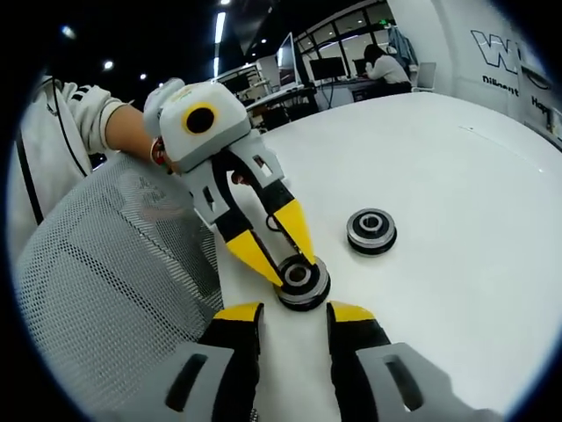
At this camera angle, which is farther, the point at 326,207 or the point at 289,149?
the point at 289,149

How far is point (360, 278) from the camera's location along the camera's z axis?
0.434 ft

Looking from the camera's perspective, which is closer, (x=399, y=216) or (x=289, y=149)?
(x=399, y=216)

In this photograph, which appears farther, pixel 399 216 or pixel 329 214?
pixel 329 214

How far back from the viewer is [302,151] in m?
0.352

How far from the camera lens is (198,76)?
3485 millimetres

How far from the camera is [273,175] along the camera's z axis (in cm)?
14.5

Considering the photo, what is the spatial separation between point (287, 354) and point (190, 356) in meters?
0.078

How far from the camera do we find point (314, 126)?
18.59 inches

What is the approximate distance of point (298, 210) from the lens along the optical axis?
0.447 feet

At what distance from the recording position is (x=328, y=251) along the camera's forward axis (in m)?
0.161

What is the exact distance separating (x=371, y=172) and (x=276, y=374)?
248 millimetres

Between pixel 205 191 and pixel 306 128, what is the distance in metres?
0.416

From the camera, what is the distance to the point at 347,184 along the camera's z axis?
22.7 cm

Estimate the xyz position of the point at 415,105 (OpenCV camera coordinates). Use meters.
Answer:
(0.456, -0.399, 0.461)

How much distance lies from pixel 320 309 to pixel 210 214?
0.365ft

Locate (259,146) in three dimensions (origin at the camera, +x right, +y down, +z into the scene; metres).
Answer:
(-0.025, -0.060, 0.150)
